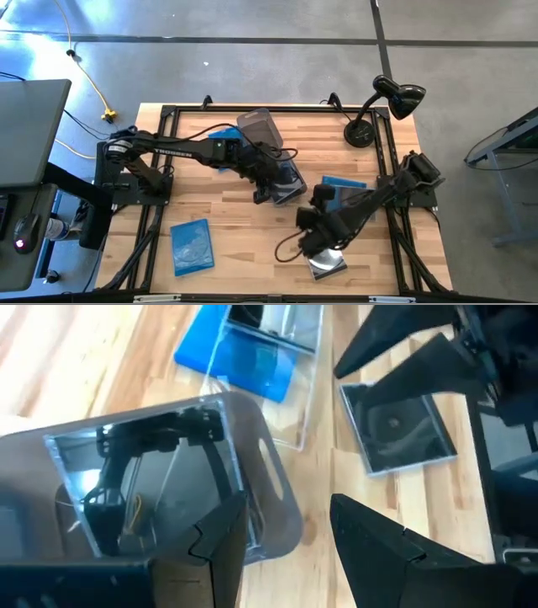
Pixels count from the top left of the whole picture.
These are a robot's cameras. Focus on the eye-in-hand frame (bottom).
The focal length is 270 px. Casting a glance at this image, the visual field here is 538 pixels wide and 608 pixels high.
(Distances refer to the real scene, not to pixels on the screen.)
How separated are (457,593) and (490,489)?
1.386 feet

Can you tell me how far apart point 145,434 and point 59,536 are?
12.8 cm

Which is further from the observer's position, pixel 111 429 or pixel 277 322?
pixel 277 322

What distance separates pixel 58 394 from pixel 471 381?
35.6 centimetres

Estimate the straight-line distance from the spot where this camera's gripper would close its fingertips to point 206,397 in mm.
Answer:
139

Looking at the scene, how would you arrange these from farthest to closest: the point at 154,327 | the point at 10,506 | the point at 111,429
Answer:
1. the point at 154,327
2. the point at 10,506
3. the point at 111,429

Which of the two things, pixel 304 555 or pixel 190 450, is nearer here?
pixel 190 450

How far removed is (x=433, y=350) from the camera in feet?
0.613

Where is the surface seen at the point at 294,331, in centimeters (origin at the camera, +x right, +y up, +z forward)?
(3.1, 17.4, 37.3)

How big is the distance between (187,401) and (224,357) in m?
0.136

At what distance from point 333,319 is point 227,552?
0.421 meters

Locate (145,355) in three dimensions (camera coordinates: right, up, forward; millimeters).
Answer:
(-144, 117, 308)

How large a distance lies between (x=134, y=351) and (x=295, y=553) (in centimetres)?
28.5

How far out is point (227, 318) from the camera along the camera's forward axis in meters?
0.334

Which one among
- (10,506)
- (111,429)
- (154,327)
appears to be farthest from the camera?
(154,327)

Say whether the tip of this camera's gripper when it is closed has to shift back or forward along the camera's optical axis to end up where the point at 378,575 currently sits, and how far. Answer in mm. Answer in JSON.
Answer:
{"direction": "back", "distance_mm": 38}

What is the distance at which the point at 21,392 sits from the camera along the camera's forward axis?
262mm

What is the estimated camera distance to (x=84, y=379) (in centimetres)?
28.1

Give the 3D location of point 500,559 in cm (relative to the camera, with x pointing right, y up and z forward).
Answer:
(28.0, -12.3, 32.9)

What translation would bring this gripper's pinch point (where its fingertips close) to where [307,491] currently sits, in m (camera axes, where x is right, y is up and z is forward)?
(0.030, -0.016, 0.195)

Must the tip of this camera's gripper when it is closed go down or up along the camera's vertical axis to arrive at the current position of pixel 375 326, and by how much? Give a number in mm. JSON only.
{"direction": "up", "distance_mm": 99}

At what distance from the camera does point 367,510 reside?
8.8 centimetres

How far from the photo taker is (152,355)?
0.310m

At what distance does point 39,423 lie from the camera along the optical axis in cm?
25.7

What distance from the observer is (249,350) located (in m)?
0.335

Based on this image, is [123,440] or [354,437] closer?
[123,440]

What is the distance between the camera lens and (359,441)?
34.2 centimetres
